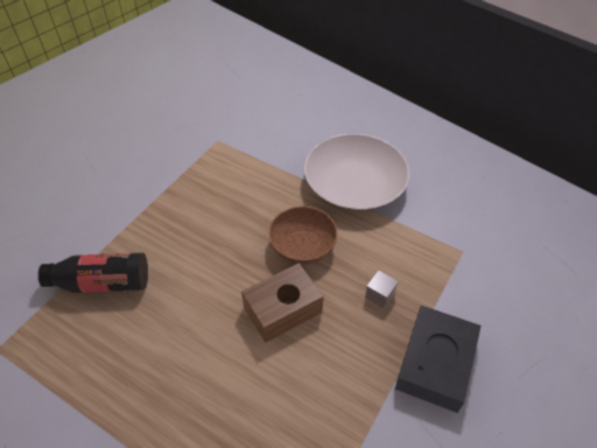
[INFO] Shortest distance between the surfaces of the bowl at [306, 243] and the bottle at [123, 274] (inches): 6.5 inches
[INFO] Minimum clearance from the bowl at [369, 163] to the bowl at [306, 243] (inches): 0.8 inches
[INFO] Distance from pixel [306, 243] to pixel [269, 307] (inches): 5.3 inches
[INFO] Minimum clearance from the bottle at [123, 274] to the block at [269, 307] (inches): 5.1 inches
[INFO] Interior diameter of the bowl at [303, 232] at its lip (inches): 3.5 inches
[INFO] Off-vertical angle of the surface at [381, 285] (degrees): 89°
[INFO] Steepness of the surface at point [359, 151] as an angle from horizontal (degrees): 36°
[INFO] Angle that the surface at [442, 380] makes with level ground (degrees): 0°
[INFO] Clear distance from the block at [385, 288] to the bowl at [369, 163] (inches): 4.0 inches
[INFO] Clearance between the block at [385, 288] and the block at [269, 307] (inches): 2.4 inches
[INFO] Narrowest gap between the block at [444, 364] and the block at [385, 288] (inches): 1.5 inches
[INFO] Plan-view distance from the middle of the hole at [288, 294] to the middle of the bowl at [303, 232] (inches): 4.1 inches
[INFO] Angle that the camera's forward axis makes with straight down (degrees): 39°
